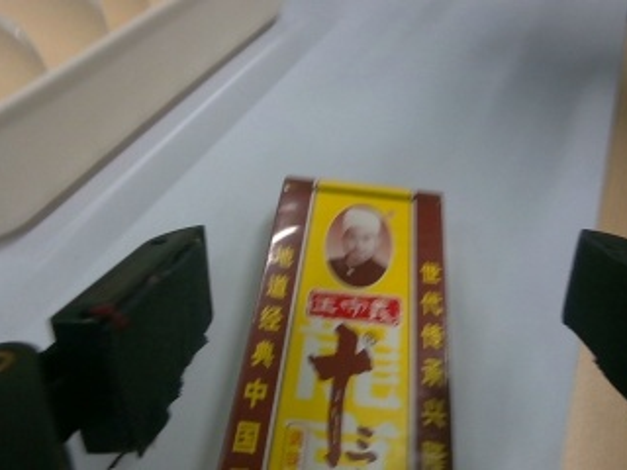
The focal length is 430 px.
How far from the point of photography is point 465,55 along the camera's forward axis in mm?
249

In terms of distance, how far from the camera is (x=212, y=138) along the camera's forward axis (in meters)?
0.20

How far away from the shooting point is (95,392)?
65 millimetres

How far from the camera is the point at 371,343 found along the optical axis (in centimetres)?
12.1

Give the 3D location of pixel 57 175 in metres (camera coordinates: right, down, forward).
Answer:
(-0.097, -0.023, 0.170)

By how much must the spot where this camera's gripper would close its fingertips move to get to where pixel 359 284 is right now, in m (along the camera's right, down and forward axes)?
(-0.005, 0.008, 0.020)

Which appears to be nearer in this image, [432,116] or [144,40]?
[144,40]

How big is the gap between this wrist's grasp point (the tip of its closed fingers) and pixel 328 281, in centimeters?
2.6

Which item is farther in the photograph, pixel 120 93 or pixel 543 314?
pixel 120 93

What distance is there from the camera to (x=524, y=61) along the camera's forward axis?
0.809ft

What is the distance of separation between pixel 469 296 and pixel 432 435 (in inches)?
2.53

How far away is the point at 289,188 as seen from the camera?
154mm

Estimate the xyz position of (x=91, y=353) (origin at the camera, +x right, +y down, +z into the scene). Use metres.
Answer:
(-0.032, 0.017, 0.063)

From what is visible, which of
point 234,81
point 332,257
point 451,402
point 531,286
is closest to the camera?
point 451,402

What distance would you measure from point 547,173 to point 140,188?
18.5cm

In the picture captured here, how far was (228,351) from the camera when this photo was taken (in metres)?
0.15

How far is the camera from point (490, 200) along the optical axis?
0.18 meters

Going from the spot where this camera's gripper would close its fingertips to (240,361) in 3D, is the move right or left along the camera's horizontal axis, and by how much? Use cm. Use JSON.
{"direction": "left", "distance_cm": 4.3}

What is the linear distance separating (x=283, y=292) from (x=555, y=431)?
9.8 cm

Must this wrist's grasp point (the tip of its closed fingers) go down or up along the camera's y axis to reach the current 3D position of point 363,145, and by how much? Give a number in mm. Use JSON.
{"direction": "up", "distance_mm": 50}

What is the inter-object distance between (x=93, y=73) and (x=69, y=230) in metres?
0.06

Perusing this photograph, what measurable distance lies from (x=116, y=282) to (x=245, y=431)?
5.6 cm

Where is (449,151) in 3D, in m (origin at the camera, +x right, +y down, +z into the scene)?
(0.066, -0.040, 0.201)

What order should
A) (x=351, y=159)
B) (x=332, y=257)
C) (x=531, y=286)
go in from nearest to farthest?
(x=332, y=257)
(x=531, y=286)
(x=351, y=159)

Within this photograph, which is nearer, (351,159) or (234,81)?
(351,159)

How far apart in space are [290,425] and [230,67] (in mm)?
194

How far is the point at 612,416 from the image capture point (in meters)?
0.14
